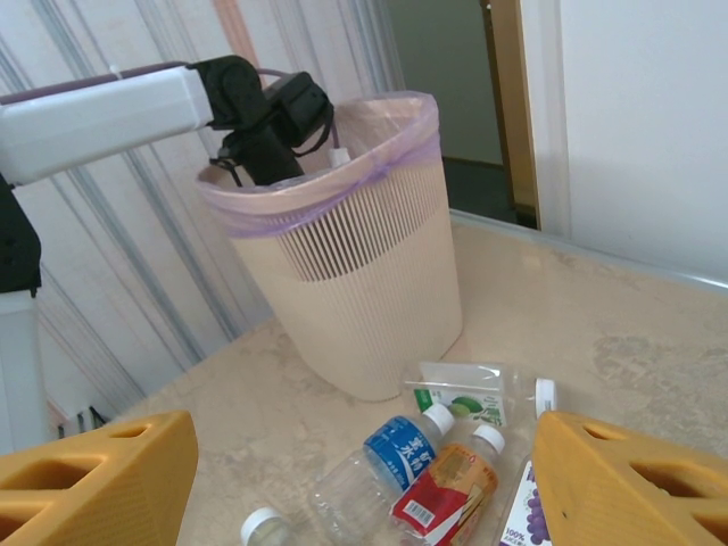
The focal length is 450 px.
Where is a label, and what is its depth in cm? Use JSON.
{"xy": [446, 499], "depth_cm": 37.0}
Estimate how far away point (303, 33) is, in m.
0.74
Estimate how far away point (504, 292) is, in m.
0.66
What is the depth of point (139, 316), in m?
0.73
